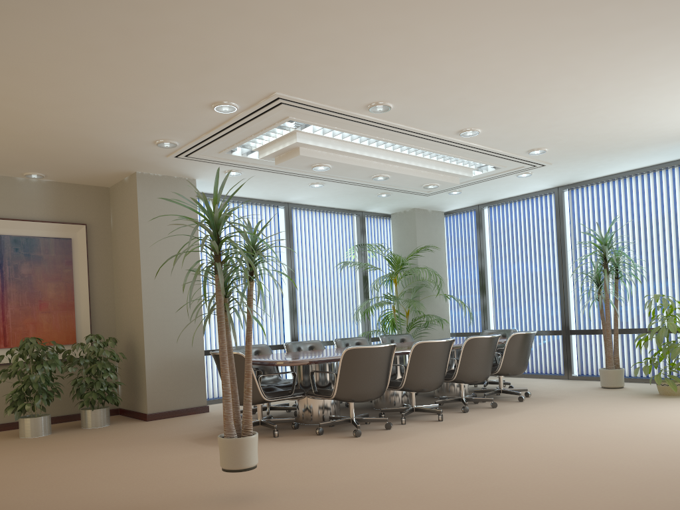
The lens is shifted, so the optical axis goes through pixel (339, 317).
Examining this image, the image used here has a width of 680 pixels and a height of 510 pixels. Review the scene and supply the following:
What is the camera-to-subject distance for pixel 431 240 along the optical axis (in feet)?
34.9

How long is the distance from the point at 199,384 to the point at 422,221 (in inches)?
201

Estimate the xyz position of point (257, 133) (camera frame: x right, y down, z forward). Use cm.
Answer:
(-84, -187, 594)

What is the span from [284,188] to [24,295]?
12.0ft

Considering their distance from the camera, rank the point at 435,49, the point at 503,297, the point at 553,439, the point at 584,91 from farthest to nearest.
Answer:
the point at 503,297 > the point at 584,91 > the point at 553,439 > the point at 435,49

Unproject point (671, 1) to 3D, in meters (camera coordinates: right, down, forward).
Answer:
(2.14, -2.04, 3.78)

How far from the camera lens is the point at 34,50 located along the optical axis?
13.1ft

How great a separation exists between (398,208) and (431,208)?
616 millimetres

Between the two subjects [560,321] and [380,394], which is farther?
[560,321]

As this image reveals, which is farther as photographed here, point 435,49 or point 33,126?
point 33,126

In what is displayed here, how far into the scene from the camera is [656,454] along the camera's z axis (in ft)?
14.0

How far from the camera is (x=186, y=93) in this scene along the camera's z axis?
485 cm

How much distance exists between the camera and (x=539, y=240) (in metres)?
9.66

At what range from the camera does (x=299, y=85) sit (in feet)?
15.8

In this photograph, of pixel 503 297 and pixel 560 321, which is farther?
pixel 503 297

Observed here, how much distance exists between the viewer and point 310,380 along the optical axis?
6.29 m

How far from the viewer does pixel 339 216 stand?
33.6 ft

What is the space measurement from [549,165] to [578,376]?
3.32 metres

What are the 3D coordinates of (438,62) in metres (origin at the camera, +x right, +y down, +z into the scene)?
(0.76, -1.96, 4.50)

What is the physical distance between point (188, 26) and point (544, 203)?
718 cm

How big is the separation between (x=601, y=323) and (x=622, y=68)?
4927 mm

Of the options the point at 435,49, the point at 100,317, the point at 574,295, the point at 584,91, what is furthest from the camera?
the point at 574,295

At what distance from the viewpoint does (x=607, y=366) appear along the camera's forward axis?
26.1 ft
